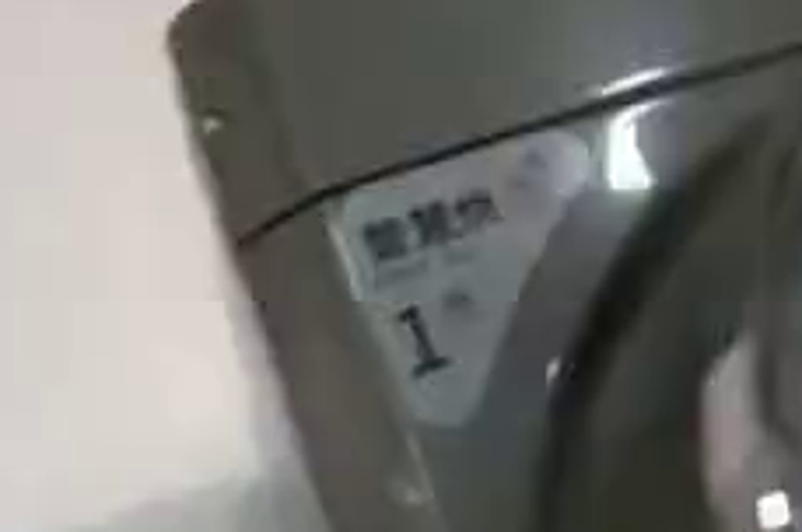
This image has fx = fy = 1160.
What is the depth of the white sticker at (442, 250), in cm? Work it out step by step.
True size: about 9.0 cm
Opposite edges: (343, 201), (521, 290)
Size in pixels = sqrt((521 - 343)^2 + (290 - 201)^2) = 199 px
Depth = focal length * true size / size in pixels = 1160 * 9.0 / 199 = 52.5 cm
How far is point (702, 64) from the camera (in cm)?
56.9
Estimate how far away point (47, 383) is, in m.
1.273
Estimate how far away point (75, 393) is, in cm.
127.4
